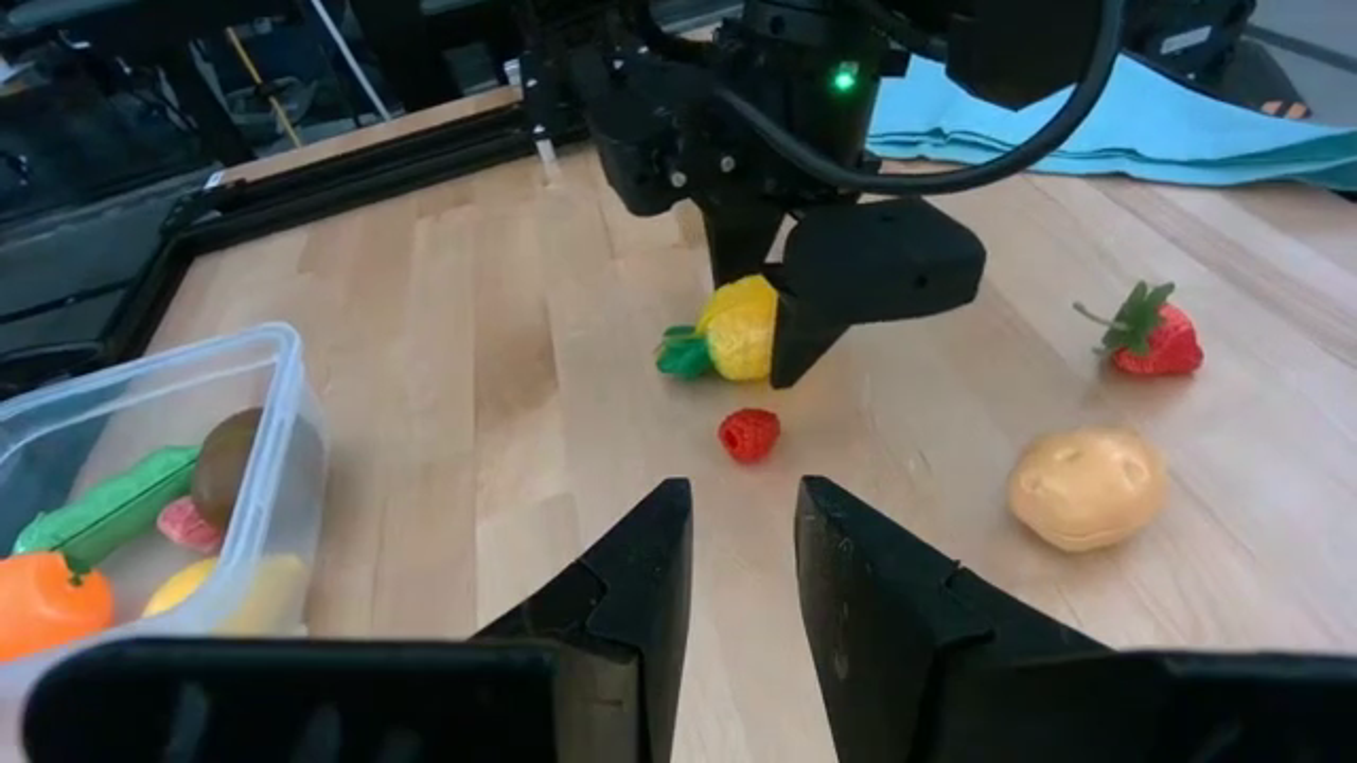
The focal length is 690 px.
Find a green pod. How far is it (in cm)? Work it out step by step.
Position in the image: (111, 516)
Edges: (97, 484), (127, 540)
Apparent size = √((127 − 97)² + (540 − 484)²) = 64 px
True size ≈ 3.1 cm
Depth = focal length × true size / apparent size = 690 × 3.1 / 64 = 33.4 cm
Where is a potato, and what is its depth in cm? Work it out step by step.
Position in the image: (1090, 473)
Edges: (1087, 429), (1087, 549)
Apparent size = 549 − 429 = 120 px
True size ≈ 4.2 cm
Depth = focal length × true size / apparent size = 690 × 4.2 / 120 = 24.1 cm
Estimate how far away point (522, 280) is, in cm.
44.2
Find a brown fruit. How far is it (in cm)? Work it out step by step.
Position in the image: (223, 458)
Edges: (204, 520), (236, 415)
Apparent size = √((236 − 204)² + (520 − 415)²) = 110 px
True size ≈ 4.9 cm
Depth = focal length × true size / apparent size = 690 × 4.9 / 110 = 30.7 cm
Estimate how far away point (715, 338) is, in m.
0.324
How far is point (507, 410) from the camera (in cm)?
36.1
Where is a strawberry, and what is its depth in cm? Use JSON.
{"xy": [1152, 348], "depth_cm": 28.0}
